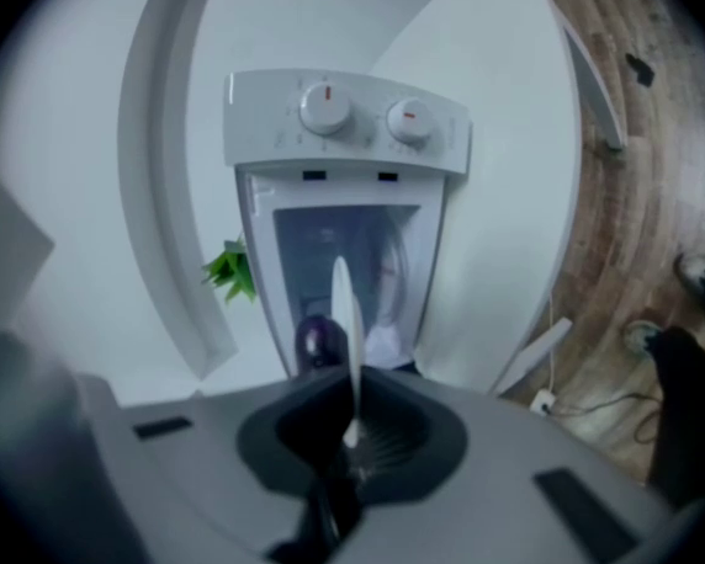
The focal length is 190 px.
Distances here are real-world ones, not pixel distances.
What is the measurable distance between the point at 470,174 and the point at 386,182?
102 mm

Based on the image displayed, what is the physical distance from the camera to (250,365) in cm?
71.1

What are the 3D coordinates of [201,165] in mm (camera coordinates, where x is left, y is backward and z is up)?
(492, -443, 375)

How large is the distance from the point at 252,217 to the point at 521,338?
30.1 centimetres

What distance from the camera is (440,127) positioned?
0.142 meters

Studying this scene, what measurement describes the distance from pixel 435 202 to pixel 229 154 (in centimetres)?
23.0

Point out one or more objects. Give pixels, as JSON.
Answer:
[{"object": "plate", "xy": [343, 318]}, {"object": "purple eggplant", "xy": [318, 339]}]

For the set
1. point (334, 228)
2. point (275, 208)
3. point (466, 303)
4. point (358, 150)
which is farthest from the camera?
point (334, 228)

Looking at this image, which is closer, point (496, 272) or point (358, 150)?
point (358, 150)

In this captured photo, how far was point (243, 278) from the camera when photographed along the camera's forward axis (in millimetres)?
268

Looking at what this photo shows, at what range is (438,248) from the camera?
0.263 m

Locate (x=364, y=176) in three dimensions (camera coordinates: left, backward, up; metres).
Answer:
(-0.012, -0.181, 0.112)

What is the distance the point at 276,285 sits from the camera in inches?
8.15

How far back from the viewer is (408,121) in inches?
4.88

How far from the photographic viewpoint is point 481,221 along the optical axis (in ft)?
0.586

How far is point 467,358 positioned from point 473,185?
224 millimetres

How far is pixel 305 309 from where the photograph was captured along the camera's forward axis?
0.471 metres

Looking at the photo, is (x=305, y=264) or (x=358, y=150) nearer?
(x=358, y=150)
